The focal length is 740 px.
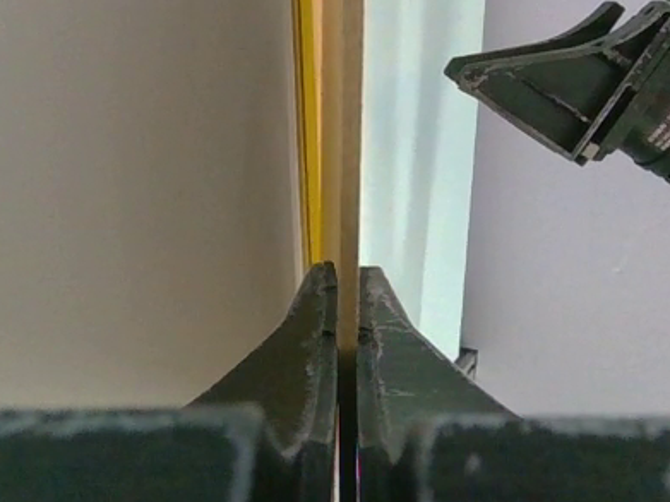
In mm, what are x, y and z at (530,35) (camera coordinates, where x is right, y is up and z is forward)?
(226, 249, 826)

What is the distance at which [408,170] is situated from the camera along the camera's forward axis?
62.5 cm

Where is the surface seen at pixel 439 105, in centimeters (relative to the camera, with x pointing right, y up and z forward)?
(9.9, 13.8, 68.8)

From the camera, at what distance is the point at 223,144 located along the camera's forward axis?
13.97 inches

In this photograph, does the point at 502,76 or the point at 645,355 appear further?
the point at 645,355

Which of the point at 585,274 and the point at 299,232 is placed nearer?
the point at 299,232

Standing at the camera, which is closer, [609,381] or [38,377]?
[38,377]

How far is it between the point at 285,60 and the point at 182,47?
0.095m

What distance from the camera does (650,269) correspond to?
0.835 metres

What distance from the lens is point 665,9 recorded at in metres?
0.389

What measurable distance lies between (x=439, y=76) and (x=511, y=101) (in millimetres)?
262

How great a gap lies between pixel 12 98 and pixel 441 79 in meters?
0.495

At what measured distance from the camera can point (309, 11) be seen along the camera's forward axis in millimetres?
383

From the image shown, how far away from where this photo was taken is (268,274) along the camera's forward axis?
1.369 feet

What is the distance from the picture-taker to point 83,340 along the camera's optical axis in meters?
0.287

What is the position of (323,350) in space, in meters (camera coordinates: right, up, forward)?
(-0.001, -0.013, 0.100)

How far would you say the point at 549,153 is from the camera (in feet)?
2.791

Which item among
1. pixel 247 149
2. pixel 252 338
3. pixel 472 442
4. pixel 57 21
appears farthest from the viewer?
pixel 252 338

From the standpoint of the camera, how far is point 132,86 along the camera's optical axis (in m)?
0.290

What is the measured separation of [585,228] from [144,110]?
2.193ft

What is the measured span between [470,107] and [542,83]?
0.379 m

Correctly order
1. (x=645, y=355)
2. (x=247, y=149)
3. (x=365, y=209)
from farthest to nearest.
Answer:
(x=645, y=355) > (x=365, y=209) > (x=247, y=149)

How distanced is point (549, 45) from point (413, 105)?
7.11 inches
